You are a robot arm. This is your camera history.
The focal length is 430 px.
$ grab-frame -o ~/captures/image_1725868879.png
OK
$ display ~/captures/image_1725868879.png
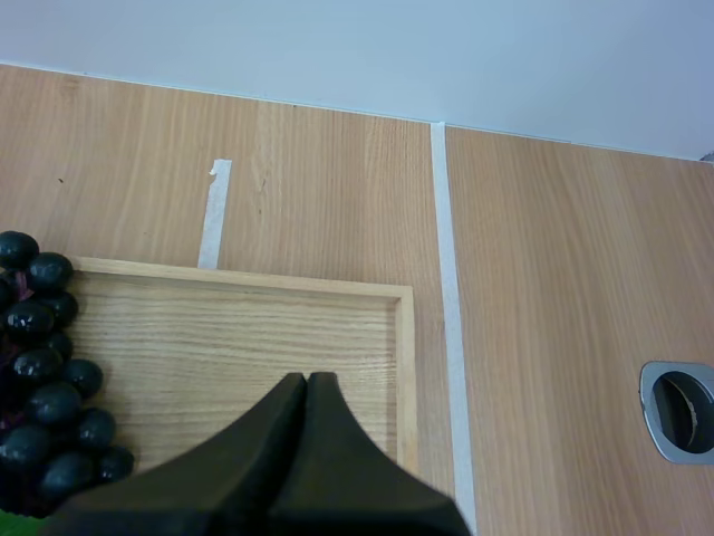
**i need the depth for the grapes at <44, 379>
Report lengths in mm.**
201 mm

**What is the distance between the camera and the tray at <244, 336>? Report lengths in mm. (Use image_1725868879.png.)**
258 mm

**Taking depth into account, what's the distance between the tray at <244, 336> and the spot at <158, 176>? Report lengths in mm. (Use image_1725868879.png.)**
130 mm

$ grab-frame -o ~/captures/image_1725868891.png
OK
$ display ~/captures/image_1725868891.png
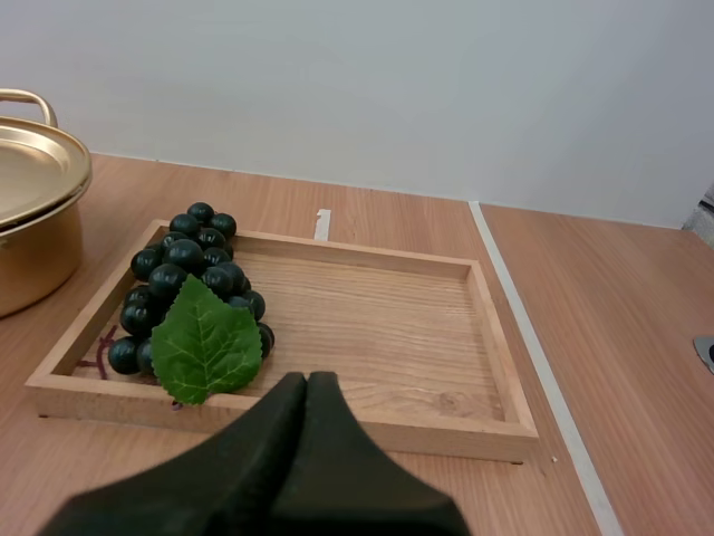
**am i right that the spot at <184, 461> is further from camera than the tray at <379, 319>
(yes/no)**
no

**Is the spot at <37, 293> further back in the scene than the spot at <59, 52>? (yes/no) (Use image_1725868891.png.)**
no

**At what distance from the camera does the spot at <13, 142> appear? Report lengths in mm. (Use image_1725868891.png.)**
311 mm

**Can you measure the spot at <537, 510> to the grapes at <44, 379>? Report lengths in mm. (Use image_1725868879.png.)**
280 mm

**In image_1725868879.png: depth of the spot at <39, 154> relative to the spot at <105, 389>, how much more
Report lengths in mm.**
50 mm

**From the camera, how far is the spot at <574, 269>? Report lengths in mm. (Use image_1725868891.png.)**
406 mm

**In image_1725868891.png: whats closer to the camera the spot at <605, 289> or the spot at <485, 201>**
the spot at <605, 289>

